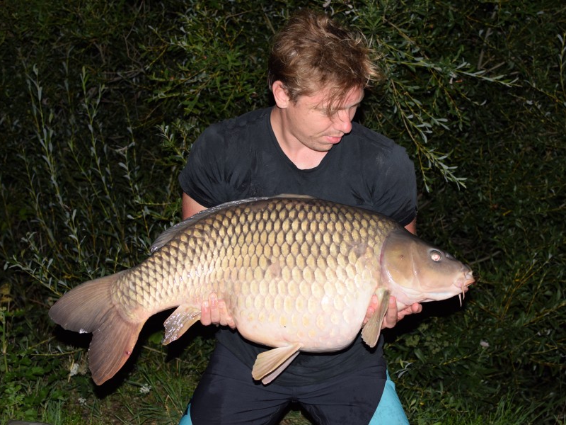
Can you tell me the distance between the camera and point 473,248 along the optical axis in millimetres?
3592

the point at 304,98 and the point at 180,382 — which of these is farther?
the point at 180,382

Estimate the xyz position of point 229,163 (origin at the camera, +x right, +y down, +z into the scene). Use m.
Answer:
(-0.17, -0.16, 2.33)

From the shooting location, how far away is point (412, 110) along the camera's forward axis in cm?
299

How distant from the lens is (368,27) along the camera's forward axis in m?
2.85

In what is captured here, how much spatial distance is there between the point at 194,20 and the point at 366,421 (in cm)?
185

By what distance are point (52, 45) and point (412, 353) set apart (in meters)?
2.39

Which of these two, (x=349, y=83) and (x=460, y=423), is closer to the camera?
(x=349, y=83)

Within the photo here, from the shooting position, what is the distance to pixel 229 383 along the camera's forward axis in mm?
2264

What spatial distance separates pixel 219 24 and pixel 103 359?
5.39 ft

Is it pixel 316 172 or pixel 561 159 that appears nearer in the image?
pixel 316 172

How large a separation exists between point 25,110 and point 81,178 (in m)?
0.59

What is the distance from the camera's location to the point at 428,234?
135 inches

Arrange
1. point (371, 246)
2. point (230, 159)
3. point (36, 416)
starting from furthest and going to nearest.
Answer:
point (36, 416) > point (230, 159) > point (371, 246)

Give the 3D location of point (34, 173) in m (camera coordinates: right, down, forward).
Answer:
(-1.24, -0.19, 3.59)

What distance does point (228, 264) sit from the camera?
197 cm

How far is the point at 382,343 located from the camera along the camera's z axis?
236cm

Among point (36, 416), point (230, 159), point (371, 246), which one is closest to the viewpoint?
point (371, 246)

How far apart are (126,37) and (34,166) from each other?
804 mm

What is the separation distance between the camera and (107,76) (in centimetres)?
384

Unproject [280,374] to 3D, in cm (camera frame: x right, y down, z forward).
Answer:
(-1, 50, 224)

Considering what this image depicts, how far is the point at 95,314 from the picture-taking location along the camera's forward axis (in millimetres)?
2057

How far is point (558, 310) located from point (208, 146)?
1.72 m
